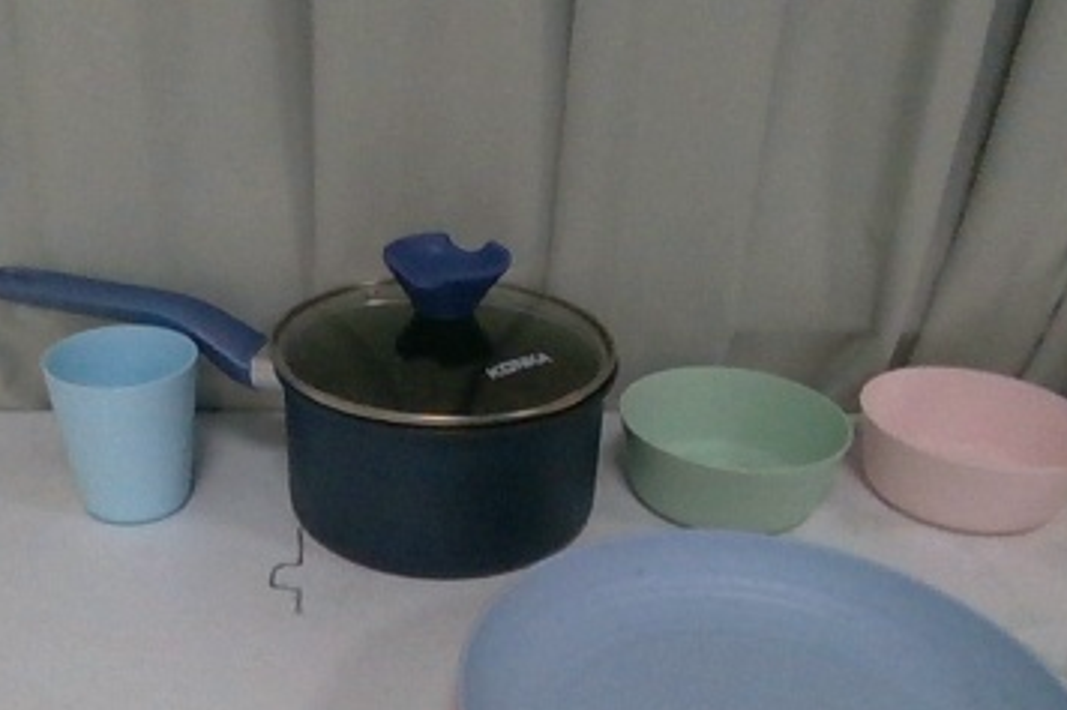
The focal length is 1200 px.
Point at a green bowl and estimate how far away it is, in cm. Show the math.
Location: (738, 423)
Edges: (627, 440), (839, 457)
Span in pixels = sqrt((839 - 627)**2 + (457 - 440)**2) = 213 px
Real span ~ 10.9 cm
Depth = focal length * real span / span in pixels = 1200 * 10.9 / 213 = 61.4 cm
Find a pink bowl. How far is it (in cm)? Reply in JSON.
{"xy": [1023, 438], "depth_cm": 66.0}
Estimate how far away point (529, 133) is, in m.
0.609
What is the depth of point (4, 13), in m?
0.574
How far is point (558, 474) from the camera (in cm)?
56.5
